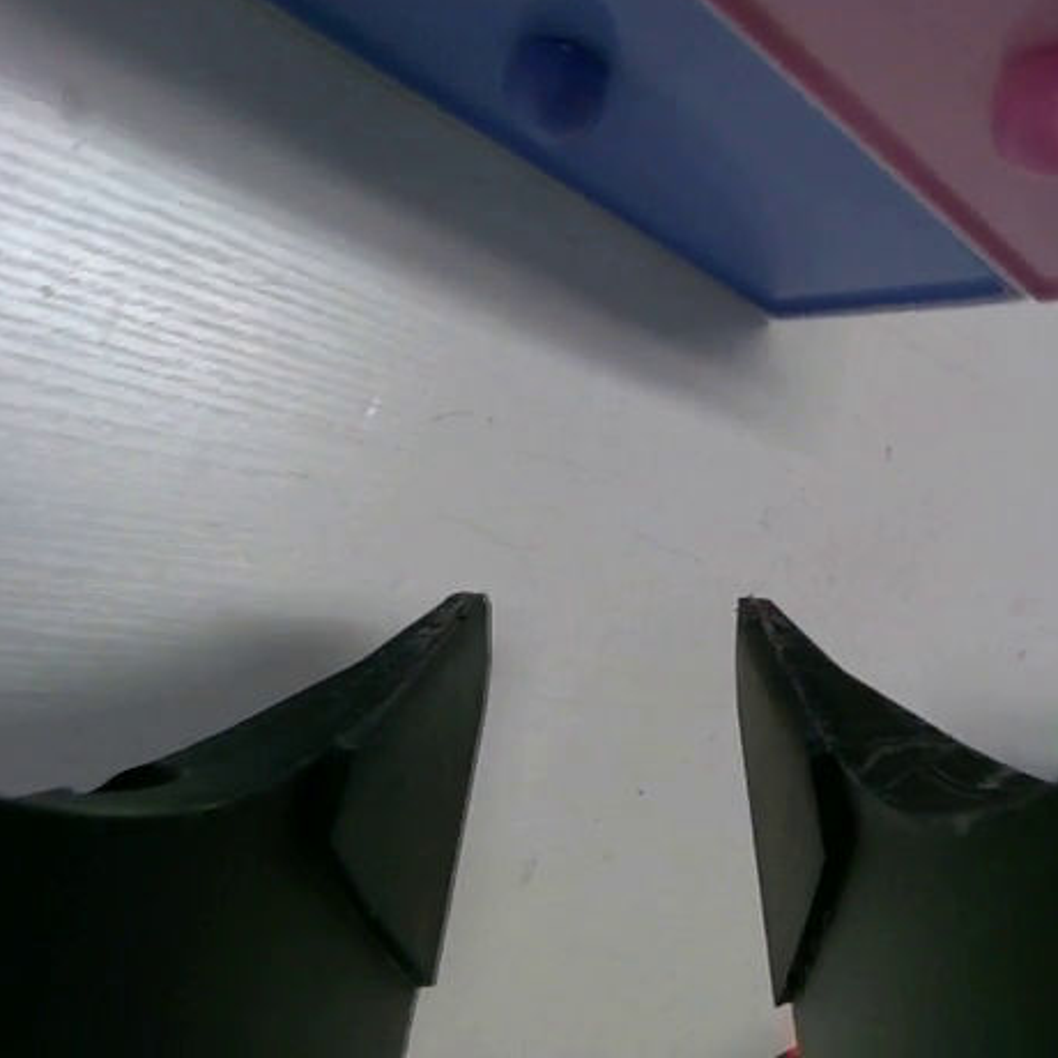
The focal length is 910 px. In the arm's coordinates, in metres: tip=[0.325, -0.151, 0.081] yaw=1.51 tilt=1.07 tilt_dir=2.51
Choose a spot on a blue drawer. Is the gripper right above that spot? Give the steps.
Blue drawer: at (589, 63)
Where the gripper would land: (394, 577)
Error right in the image: about 0.013 m
Error up in the image: about 0.100 m
Image right, in the arm's axes = (cos(yaw), sin(yaw)) = (cos(1.51), sin(1.51)) = (0.061, 0.998)
Image up, in the arm's axes = (-sin(yaw), cos(yaw)) = (-0.998, 0.061)
Move = error right * image right + error up * image up = 0.013 * (0.061, 0.998) + 0.100 * (-0.998, 0.061) = (-0.099, 0.019) m
Target = tip + move = (0.325, -0.151) + (-0.099, 0.019) = (0.226, -0.132) m
Distance to move = sqrt((-0.099)^2 + 0.019^2) = 0.101 m
Lined up (within 0.02 m)? 0.101 >= 0.02, so no
